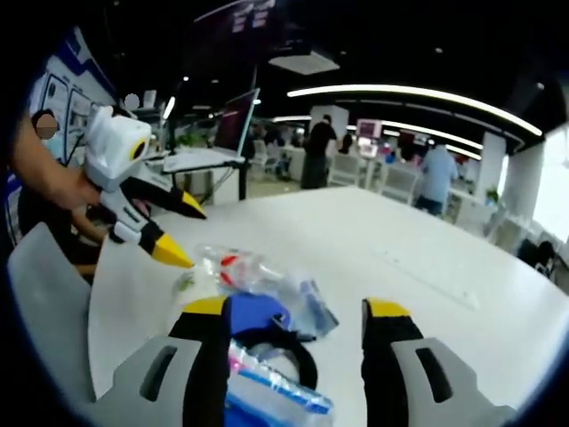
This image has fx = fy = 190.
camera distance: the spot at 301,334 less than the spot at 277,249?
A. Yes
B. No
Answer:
A
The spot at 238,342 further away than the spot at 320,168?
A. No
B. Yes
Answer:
A
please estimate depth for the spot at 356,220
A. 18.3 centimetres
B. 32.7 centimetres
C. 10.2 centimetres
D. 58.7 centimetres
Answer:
D
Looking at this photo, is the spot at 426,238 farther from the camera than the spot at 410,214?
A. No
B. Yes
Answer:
A
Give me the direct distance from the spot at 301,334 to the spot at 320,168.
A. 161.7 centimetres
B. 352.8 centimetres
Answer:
B
